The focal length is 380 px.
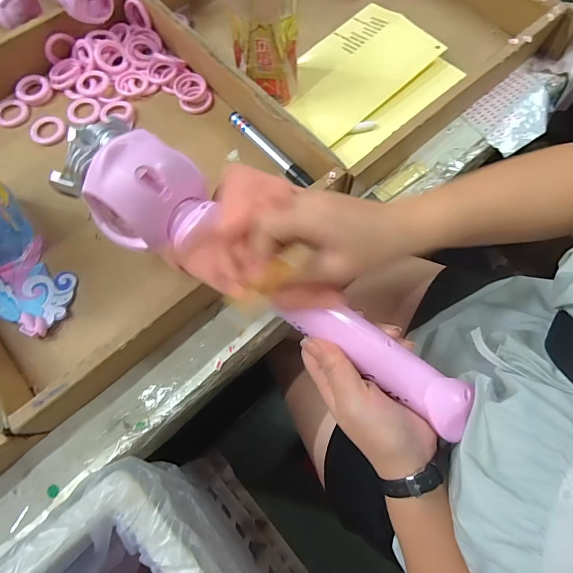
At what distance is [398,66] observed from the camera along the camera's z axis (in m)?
0.445

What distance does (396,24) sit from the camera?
457mm

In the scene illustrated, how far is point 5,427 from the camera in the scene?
27.3 cm

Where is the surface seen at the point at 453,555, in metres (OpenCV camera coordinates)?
(0.116, 0.186, 0.260)

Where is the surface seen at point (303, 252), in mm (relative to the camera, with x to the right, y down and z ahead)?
(11, -22, 250)

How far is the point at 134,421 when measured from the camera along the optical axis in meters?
0.328

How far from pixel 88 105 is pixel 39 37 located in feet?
0.304

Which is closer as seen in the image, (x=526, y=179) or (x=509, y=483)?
(x=509, y=483)

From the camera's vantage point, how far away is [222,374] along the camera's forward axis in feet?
1.127

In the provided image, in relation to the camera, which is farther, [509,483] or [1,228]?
[1,228]

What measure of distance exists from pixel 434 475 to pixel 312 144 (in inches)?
11.56

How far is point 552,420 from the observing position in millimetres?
214

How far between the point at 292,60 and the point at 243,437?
77.4 centimetres

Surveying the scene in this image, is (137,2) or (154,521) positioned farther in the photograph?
(137,2)

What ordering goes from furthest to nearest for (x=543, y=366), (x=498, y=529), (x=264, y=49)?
(x=264, y=49), (x=543, y=366), (x=498, y=529)

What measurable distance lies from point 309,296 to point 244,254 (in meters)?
0.055

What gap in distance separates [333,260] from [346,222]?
0.028 meters

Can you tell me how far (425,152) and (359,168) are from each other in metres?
0.120

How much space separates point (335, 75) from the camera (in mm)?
441

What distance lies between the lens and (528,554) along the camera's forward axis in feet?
0.636

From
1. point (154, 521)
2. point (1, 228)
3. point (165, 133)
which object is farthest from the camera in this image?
point (165, 133)

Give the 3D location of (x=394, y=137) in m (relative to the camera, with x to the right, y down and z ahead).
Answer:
(0.104, -0.145, 0.364)

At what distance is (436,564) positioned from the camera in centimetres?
26.3
